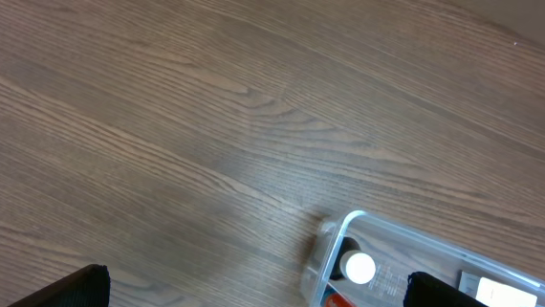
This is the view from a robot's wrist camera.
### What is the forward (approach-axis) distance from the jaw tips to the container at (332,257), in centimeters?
about 18.1 cm

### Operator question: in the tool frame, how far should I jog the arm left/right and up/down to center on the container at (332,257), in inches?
right by 3.1 in and down by 5.9 in

